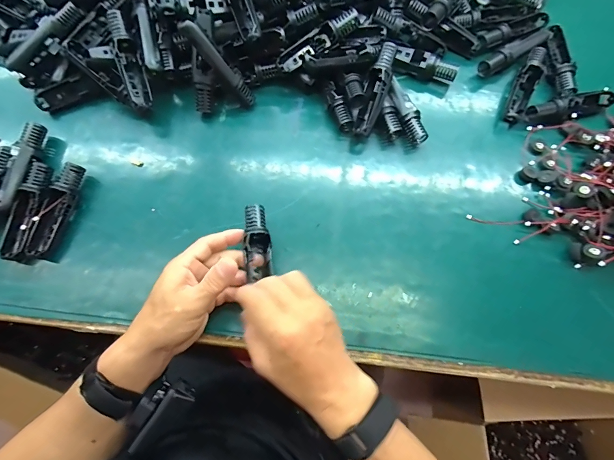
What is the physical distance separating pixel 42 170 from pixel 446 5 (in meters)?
0.56

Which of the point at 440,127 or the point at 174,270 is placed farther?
the point at 440,127

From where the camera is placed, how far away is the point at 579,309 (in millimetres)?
385

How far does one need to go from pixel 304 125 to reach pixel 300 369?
0.33m

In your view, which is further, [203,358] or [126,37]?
[203,358]

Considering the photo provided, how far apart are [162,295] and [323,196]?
0.23 m

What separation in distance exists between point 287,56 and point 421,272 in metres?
0.34

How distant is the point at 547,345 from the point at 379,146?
0.32m

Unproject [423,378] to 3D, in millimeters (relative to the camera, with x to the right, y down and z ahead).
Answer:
(360, 458, 988)

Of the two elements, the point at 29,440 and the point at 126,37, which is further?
the point at 126,37

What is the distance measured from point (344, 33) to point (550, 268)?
15.70 inches

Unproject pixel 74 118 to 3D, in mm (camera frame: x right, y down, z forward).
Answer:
(-333, -160, 461)

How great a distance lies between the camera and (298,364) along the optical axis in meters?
0.28

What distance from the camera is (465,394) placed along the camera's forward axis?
938 mm

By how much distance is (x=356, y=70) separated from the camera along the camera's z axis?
435 mm

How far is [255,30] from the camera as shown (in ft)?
1.30

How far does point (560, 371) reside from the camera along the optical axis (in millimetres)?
363

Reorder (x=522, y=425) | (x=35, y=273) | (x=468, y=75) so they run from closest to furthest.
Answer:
(x=35, y=273) → (x=468, y=75) → (x=522, y=425)

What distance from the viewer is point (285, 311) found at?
0.28 meters

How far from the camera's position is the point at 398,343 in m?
0.37

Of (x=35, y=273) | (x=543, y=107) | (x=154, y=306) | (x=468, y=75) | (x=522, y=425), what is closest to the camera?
(x=154, y=306)

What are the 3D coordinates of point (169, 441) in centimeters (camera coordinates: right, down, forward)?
(-14.6, 22.6, 34.1)

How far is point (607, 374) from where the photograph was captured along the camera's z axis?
364 mm
